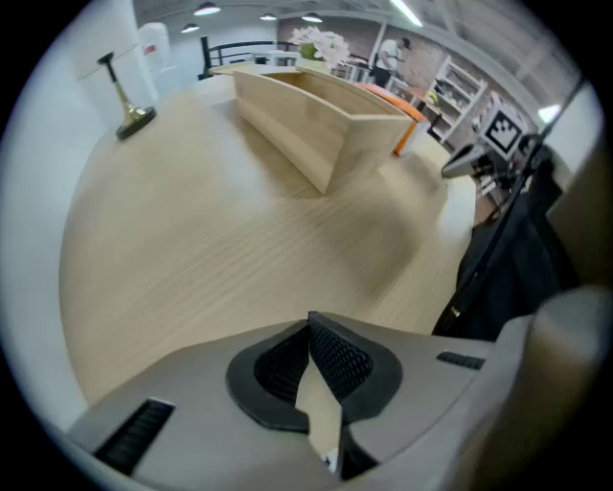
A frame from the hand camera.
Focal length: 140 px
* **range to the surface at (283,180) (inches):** 6.1
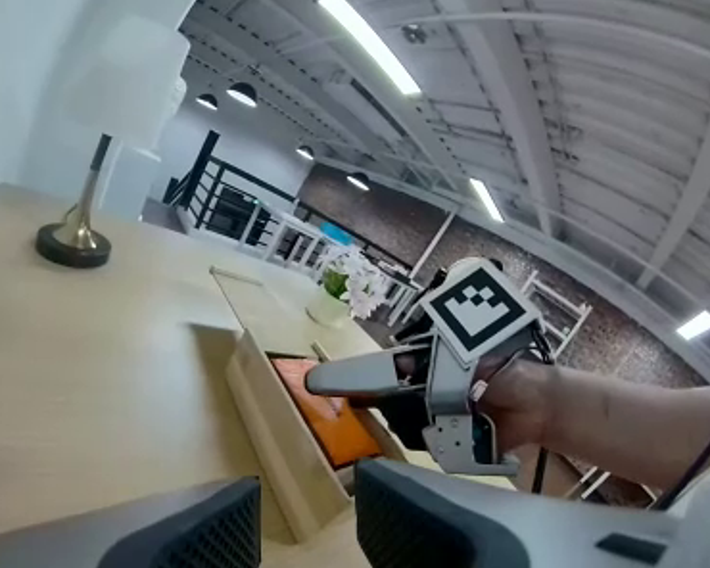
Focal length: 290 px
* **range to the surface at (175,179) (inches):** 181.1
